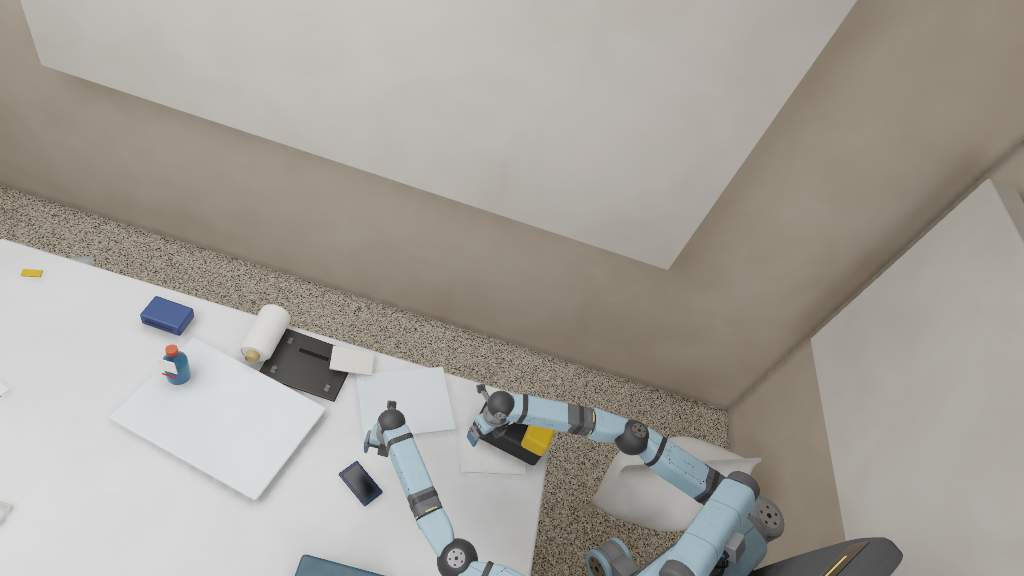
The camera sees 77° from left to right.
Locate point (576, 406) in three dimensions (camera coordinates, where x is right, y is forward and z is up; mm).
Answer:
(184, 1824, -338)

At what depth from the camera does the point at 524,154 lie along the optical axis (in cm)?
228.9

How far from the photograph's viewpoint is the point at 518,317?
10.422 feet

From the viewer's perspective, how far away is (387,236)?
291.1cm

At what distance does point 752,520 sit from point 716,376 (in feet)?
5.118

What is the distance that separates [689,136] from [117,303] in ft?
6.378

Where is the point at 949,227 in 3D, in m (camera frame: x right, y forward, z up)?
(1.405, 2.056, 0.194)

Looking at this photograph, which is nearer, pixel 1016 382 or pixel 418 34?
pixel 1016 382

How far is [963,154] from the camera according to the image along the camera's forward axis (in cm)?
214.1

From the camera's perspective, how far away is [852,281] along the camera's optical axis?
2633mm

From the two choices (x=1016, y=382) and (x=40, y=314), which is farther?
(x=40, y=314)

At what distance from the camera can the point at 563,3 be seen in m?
1.871

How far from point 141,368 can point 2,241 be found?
0.682 m

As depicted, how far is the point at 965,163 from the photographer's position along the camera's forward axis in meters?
2.164

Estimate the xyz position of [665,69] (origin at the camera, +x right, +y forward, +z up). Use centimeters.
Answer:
(47.1, 196.5, 67.1)

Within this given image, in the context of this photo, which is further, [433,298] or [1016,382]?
[433,298]

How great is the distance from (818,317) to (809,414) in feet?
1.401

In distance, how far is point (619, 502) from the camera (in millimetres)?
2461

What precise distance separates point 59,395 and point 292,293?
137.6 centimetres

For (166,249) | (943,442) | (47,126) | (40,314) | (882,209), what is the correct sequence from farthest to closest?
(166,249) → (47,126) → (882,209) → (40,314) → (943,442)

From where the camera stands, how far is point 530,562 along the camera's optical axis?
6.266 feet

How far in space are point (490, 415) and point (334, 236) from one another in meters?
1.521

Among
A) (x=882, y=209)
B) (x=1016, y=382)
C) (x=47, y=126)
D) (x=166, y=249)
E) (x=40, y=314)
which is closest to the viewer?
(x=1016, y=382)
